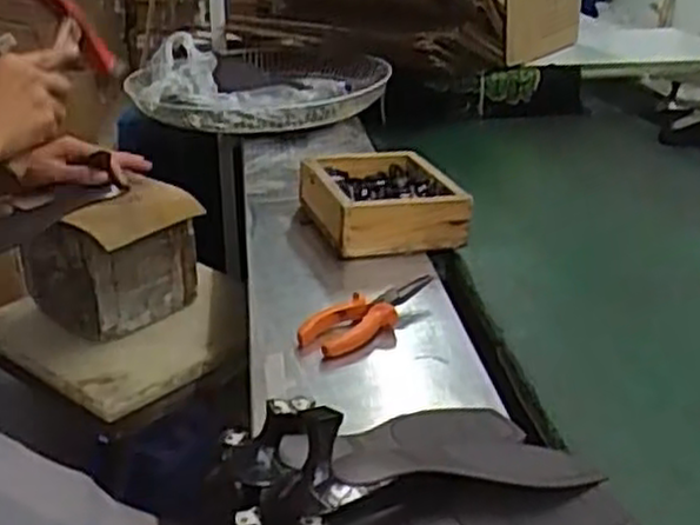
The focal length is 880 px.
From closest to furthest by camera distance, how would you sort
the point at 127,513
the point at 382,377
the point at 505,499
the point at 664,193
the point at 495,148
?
the point at 505,499 → the point at 382,377 → the point at 127,513 → the point at 664,193 → the point at 495,148

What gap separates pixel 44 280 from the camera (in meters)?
1.028

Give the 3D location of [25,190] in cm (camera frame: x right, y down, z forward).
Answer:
(-36.9, -8.2, 99.9)

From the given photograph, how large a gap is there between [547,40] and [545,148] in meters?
0.325

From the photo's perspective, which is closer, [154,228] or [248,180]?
[154,228]

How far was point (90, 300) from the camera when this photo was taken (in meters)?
1.018

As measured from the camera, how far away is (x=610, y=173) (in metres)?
1.365

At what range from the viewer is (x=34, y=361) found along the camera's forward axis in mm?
986

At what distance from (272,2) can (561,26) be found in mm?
548

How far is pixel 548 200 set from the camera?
50.18 inches

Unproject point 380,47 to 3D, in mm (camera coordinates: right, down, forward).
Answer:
(49, -343, 1404)

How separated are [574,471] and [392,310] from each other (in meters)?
0.262

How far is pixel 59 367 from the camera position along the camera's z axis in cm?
96.6

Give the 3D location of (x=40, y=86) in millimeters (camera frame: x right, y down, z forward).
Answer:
(-287, -163, 816)

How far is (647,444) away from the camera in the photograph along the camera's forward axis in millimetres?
648

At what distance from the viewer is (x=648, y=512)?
58.2 centimetres

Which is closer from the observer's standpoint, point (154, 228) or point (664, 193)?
point (154, 228)

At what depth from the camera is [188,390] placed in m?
0.970

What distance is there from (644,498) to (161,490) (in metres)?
1.048

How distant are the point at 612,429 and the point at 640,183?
2.478ft

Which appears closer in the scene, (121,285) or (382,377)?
(382,377)

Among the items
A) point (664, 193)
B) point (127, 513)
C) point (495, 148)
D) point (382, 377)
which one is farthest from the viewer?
point (495, 148)

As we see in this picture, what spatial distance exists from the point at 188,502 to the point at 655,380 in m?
0.965
